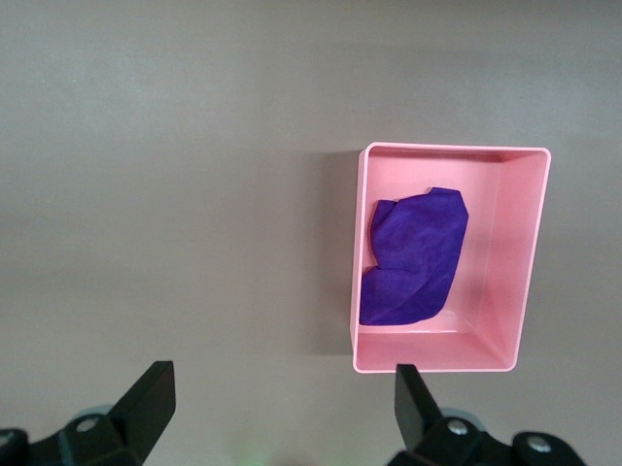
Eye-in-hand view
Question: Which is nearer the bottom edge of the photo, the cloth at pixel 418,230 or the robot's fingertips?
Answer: The robot's fingertips.

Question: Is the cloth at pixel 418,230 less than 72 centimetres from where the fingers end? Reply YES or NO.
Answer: YES.

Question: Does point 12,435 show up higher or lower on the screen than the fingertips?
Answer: Lower.

